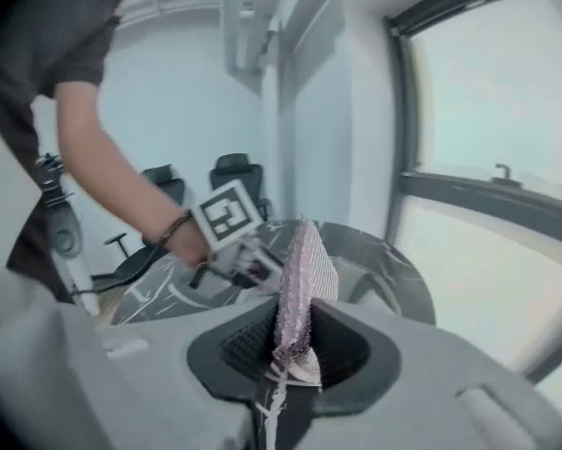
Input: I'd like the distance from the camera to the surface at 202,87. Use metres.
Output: The surface at 202,87 sits about 1.130 meters away.
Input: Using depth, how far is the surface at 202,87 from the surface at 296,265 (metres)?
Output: My estimate is 1.875 meters.
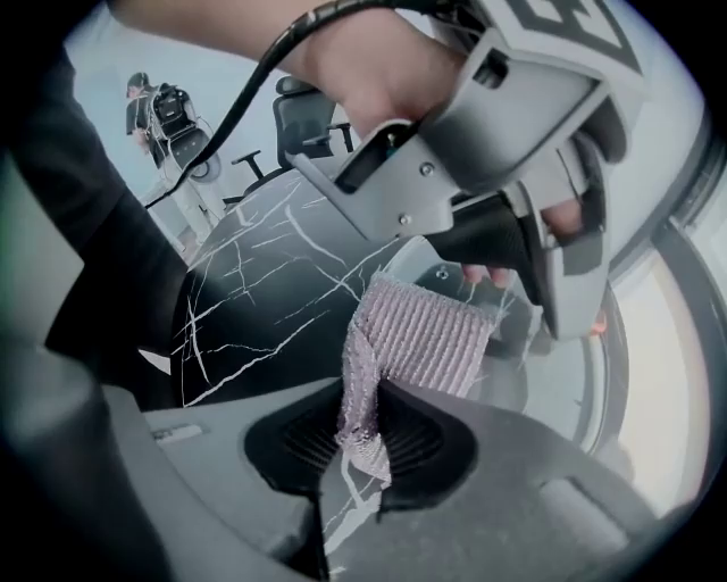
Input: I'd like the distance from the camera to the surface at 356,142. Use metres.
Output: The surface at 356,142 sits about 1.013 meters away.
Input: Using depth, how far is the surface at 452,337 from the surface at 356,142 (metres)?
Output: My estimate is 1.441 meters.
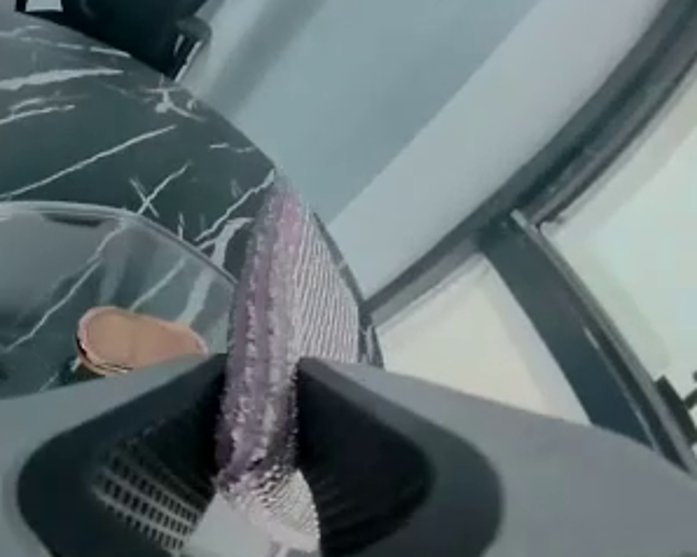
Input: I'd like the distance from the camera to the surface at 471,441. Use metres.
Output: The surface at 471,441 sits about 0.069 meters away.
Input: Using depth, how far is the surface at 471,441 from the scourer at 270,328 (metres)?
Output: My estimate is 0.062 meters.
